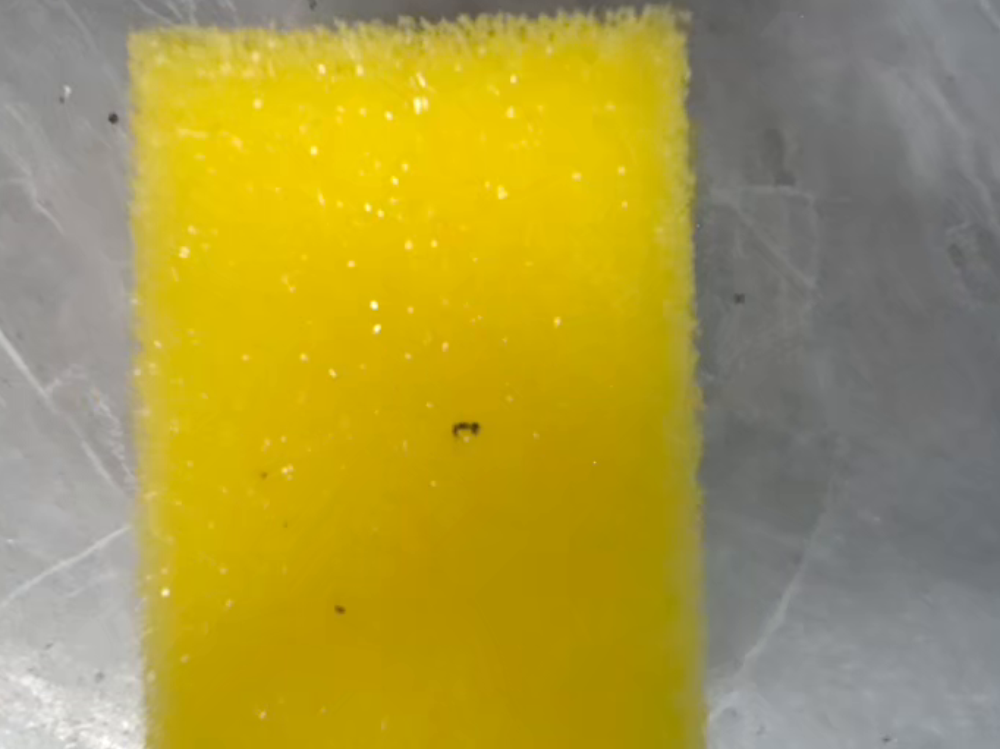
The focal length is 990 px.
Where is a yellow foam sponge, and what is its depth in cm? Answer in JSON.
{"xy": [409, 200], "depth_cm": 12.1}
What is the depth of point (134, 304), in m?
0.19
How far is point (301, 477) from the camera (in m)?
0.12
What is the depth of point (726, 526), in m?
0.18
